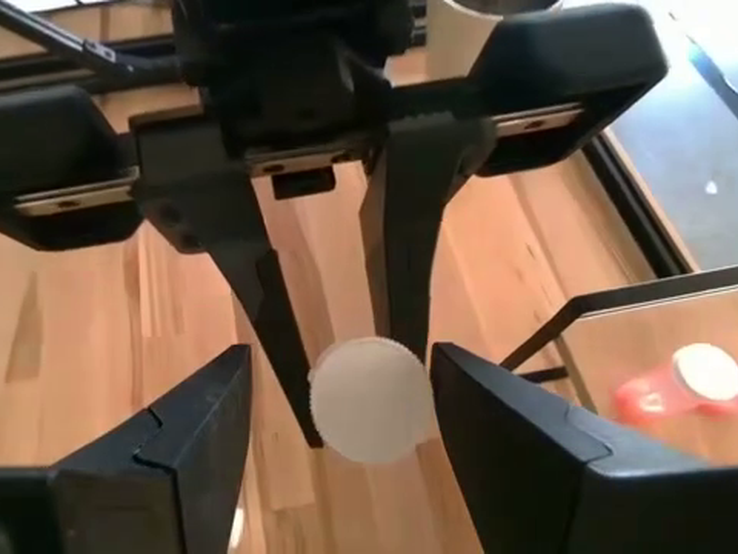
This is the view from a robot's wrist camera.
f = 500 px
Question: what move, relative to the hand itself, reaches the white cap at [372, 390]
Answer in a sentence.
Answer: To land the fingertips on the white cap at [372, 390], translate the gripper 0.2 inches right, 0.3 inches down and 0.1 inches forward.

